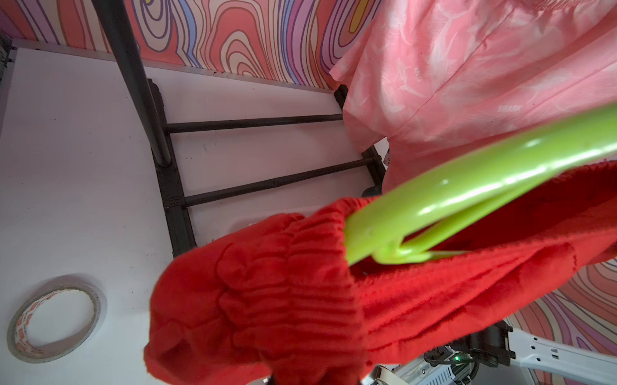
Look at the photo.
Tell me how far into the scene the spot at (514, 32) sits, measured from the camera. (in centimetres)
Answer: 30.4 centimetres
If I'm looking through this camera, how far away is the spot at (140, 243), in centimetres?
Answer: 38.4 centimetres
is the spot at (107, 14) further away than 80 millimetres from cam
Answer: yep
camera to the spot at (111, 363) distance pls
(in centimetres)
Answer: 31.9 centimetres
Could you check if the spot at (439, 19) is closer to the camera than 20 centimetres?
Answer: nope
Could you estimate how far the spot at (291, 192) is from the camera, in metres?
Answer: 0.548 metres
